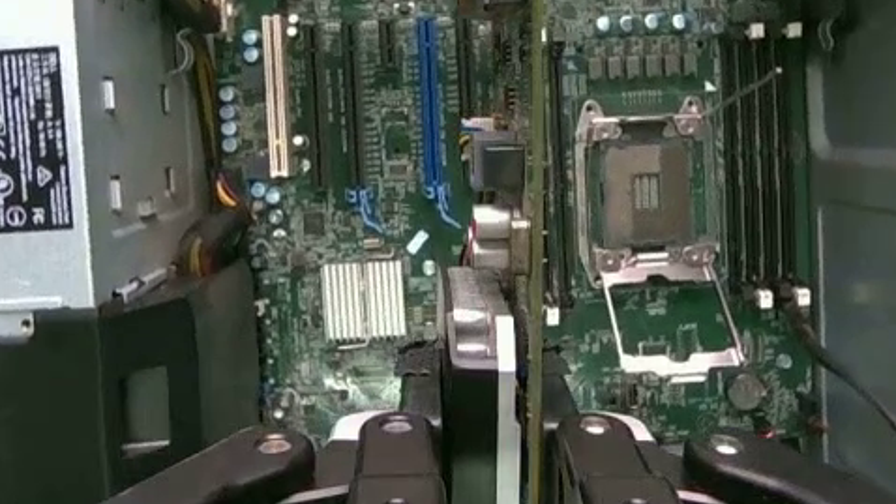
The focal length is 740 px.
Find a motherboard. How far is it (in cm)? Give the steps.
Position in the image: (360, 77)
Endpoints: (247, 185), (805, 157)
Size in the image = √((805 - 247)² + (185 - 157)²) = 559 px
Real size ≈ 30.6 cm
Depth = focal length × real size / size in the image = 740 × 30.6 / 559 = 40.5 cm
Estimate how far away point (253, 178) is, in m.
0.401
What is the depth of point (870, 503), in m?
0.086
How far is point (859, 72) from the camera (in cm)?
36.0
